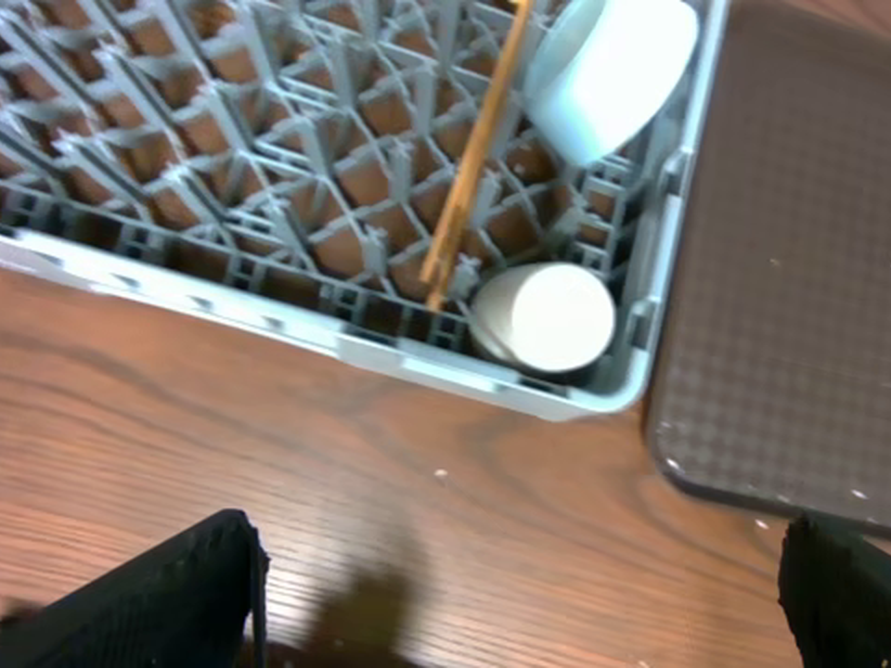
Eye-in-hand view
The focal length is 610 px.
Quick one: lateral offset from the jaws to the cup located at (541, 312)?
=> 1.6cm to the right
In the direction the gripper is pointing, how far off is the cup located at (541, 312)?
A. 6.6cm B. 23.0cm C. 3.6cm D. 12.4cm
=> B
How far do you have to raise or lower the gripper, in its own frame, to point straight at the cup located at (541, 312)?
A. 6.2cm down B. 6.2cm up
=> A
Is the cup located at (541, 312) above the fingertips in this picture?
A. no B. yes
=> B
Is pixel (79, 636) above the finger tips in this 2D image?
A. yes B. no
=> B
